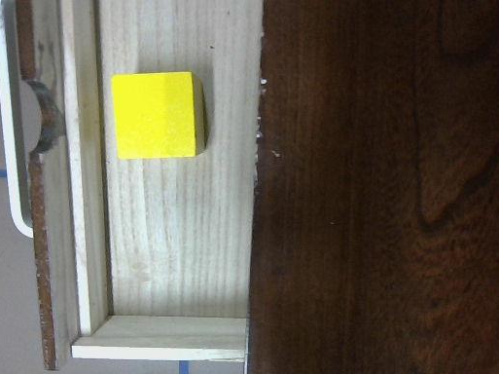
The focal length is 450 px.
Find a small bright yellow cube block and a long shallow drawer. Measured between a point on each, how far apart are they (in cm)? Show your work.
Small bright yellow cube block: at (157, 114), depth ≈ 27.3 cm
Long shallow drawer: at (179, 253), depth ≈ 34.5 cm
Gap in the image plane ≈ 8.7 cm
Depth gap = 34.5 − 27.3 = 7.2 cm
Total distance = √(gap in the image plane² + depth gap²) = √(8.7² + 7.2²) = 11.3 cm
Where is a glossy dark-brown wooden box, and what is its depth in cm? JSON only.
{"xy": [402, 195], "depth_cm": 24.9}
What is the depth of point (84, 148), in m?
0.296
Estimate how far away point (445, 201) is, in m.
0.250
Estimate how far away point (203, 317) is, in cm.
35.4
